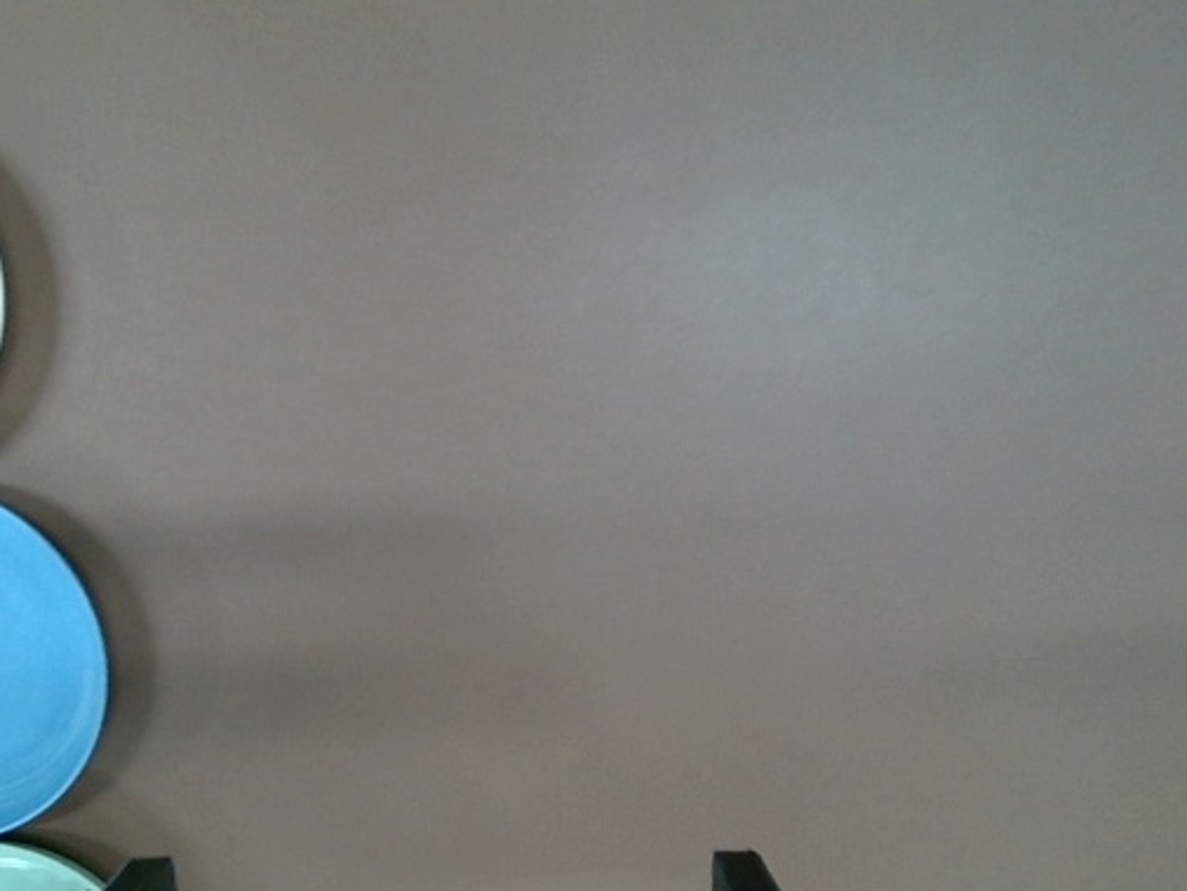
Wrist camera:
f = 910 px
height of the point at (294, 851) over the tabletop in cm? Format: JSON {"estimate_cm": 0.0}
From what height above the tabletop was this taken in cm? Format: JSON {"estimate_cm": 48.6}
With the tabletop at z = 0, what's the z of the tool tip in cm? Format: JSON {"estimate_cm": 33.3}
